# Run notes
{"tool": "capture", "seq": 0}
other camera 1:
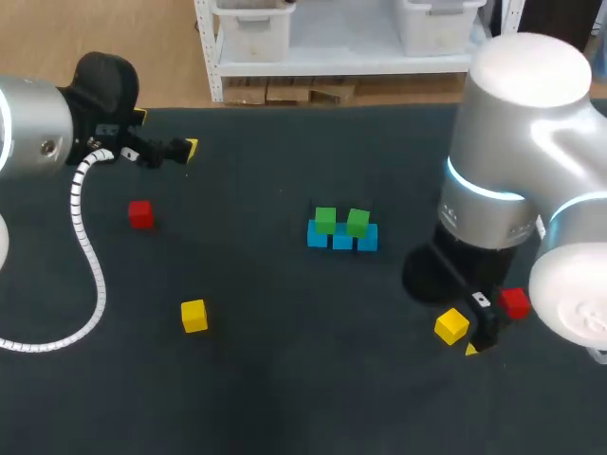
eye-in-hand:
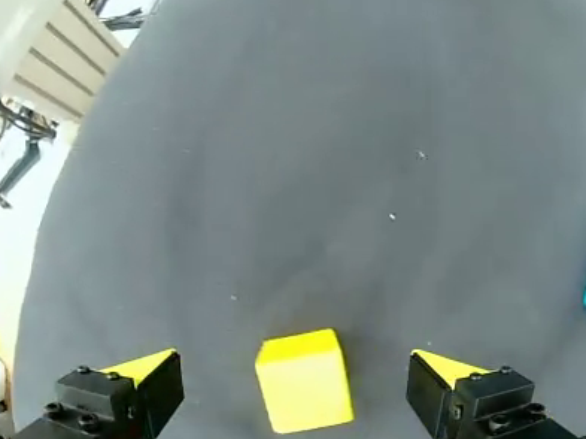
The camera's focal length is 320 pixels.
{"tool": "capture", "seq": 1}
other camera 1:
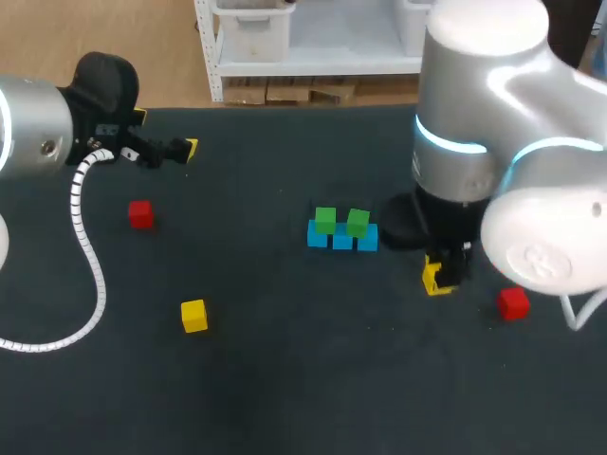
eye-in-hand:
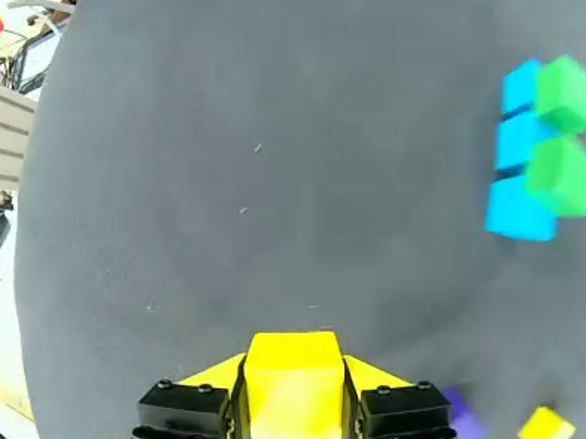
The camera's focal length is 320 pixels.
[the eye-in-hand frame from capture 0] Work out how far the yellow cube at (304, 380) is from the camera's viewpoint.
About 3.8 inches.
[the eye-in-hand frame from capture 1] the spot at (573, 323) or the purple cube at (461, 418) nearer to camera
The purple cube at (461, 418), it seems.
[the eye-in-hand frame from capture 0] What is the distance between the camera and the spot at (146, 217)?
Approximately 5.4 inches.
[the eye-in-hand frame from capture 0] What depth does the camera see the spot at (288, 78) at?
Depth: 5.5 inches.
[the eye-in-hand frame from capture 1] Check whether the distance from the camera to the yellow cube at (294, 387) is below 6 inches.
Yes
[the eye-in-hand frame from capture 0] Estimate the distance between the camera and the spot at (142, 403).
It's about 2.8 inches away.
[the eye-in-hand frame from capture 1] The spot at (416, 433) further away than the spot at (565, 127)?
No
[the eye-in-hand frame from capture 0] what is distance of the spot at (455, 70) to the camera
Around 5.3 inches.
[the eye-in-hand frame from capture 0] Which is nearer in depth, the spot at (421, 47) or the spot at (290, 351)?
The spot at (290, 351) sits closer.
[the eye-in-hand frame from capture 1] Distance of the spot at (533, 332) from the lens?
Close to 6.2 inches.
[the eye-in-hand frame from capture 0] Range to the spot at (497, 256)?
Close to 4.9 inches.
